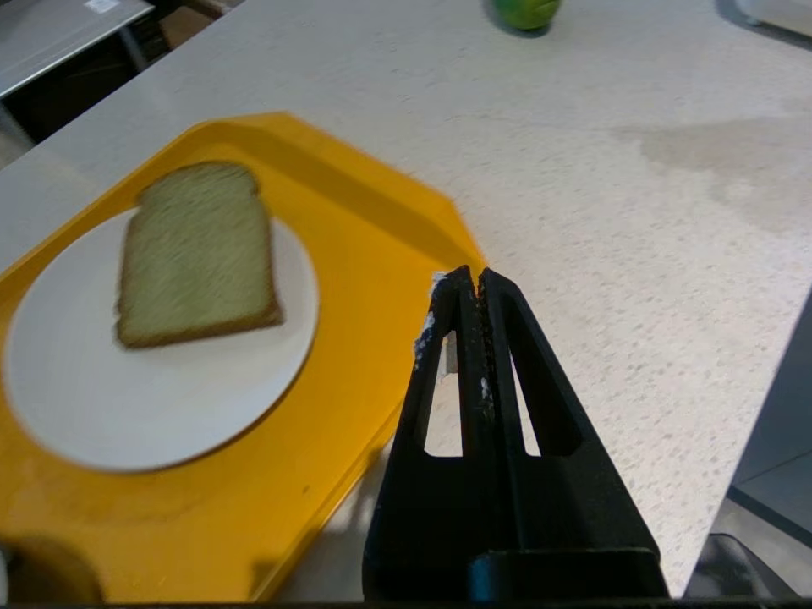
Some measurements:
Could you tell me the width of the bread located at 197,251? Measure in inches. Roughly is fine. 4 in.
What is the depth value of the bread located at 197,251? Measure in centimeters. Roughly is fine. 38 cm.
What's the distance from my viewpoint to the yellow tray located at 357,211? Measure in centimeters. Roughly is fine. 43 cm.
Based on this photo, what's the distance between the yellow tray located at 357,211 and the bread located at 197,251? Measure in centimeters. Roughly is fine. 12 cm.
